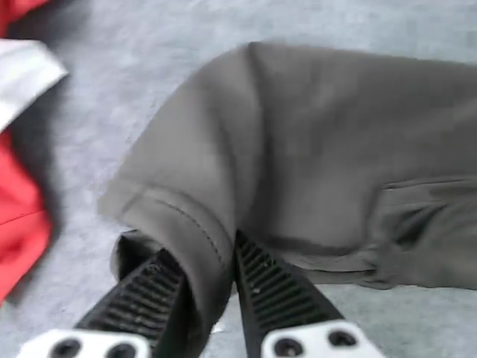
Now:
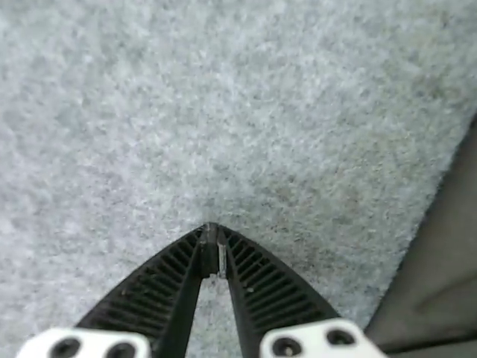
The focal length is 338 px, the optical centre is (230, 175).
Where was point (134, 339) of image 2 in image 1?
on the gripper
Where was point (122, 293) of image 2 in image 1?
on the gripper
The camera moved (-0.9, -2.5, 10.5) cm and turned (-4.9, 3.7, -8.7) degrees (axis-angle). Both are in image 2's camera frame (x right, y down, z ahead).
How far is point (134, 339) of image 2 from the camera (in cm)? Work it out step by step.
In image 1: it moves with the camera, so can't triangulate
Estimated depth ≈ 7.2 cm
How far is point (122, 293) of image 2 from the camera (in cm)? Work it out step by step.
In image 1: it moves with the camera, so can't triangulate
Estimated depth ≈ 8.9 cm
